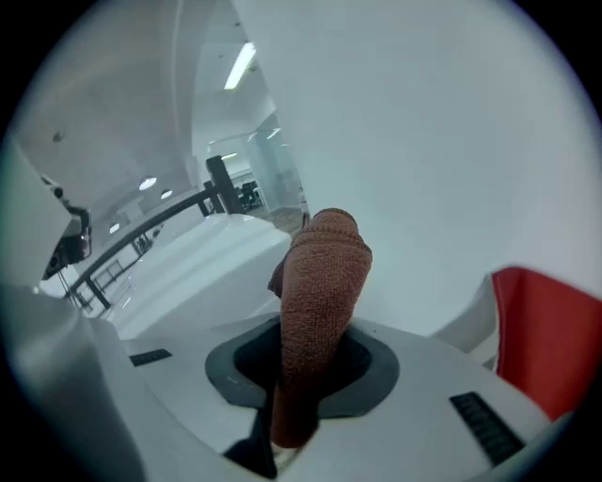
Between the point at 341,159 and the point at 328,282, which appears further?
the point at 341,159

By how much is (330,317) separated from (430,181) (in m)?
0.193

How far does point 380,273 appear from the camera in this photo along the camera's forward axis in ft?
0.877

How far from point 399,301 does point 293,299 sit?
11.68 inches

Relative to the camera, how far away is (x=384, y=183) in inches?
7.09

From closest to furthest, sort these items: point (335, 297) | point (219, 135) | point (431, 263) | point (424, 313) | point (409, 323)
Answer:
point (335, 297) < point (431, 263) < point (424, 313) < point (409, 323) < point (219, 135)

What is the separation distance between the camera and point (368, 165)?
183mm

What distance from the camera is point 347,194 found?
23.8 centimetres

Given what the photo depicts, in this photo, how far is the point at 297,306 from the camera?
0.069 meters

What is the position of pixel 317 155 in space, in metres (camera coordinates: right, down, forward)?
(0.024, -0.161, 0.237)

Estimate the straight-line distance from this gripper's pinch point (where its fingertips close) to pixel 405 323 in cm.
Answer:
32.6

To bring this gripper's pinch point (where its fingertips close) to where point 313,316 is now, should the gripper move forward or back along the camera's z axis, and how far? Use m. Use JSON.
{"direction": "back", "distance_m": 0.041}

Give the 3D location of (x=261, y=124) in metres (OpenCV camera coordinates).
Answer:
(-1.118, -3.051, 2.950)

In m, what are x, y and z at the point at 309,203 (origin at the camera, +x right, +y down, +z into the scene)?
(0.013, -0.092, 0.326)

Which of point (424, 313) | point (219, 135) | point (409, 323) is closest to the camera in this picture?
point (424, 313)

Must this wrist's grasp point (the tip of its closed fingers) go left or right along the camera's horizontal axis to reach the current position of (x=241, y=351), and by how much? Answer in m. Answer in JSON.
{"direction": "left", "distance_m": 0.024}

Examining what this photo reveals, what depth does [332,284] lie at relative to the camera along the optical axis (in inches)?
2.68

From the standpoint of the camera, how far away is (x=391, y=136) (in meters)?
0.137

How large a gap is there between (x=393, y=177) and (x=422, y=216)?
0.067 metres

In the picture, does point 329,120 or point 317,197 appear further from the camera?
point 317,197

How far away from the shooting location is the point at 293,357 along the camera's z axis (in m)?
0.064

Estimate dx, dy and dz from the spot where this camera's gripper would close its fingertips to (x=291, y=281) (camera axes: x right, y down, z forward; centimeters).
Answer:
(0.0, -3.2, -3.2)

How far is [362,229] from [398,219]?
0.070 m

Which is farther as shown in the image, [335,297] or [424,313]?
[424,313]

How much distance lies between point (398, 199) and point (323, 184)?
14.3 centimetres

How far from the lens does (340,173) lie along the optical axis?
0.224m

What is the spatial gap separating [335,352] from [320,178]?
0.893 ft
